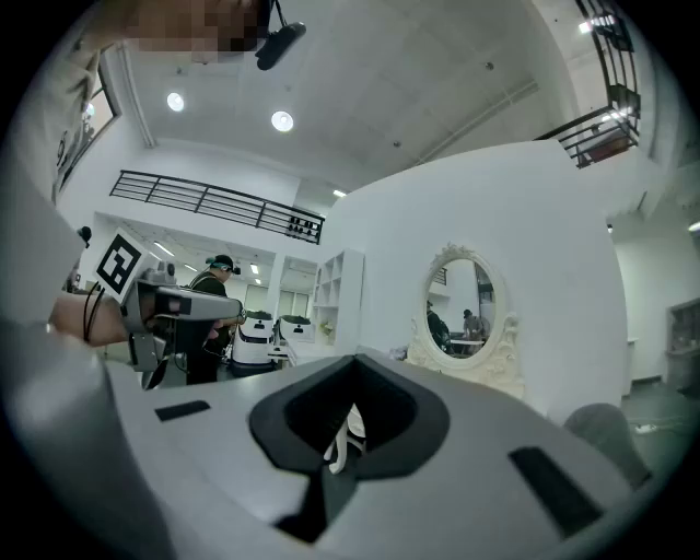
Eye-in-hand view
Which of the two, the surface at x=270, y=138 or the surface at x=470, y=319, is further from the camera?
the surface at x=270, y=138
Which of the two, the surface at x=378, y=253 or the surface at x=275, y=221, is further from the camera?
the surface at x=275, y=221
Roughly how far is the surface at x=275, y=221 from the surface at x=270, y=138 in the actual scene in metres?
approx. 2.20 metres
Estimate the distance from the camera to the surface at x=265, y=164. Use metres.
approx. 3.58 metres
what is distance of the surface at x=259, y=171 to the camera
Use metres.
approx. 3.54 metres
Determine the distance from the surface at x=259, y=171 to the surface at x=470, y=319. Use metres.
approx. 5.08 metres
